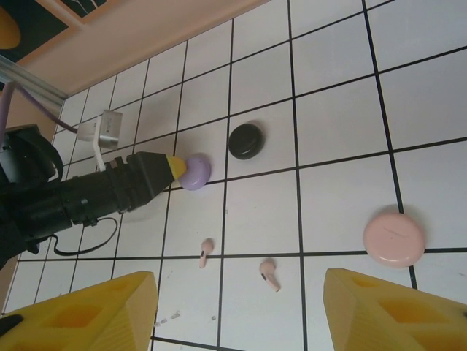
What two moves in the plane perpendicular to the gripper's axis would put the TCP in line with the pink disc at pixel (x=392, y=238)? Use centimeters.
right by 13.8 centimeters, down by 8.7 centimeters
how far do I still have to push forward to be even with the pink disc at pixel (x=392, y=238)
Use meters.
0.135 meters
